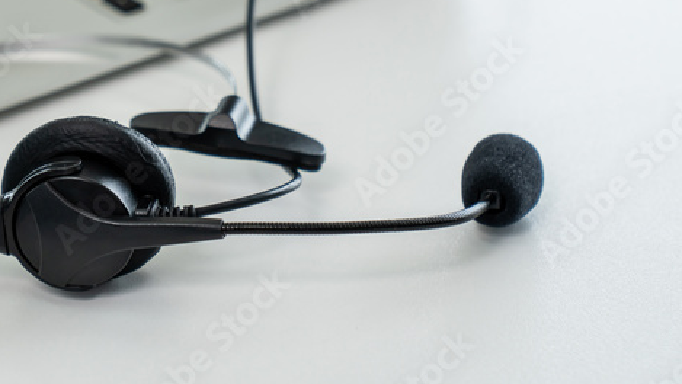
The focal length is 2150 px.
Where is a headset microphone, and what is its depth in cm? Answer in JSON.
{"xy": [127, 191], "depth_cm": 69.0}
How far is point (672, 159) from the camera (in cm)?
74.3
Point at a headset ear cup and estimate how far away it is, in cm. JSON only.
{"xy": [102, 150], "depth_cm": 68.9}
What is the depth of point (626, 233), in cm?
71.1
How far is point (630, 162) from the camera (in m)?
0.741
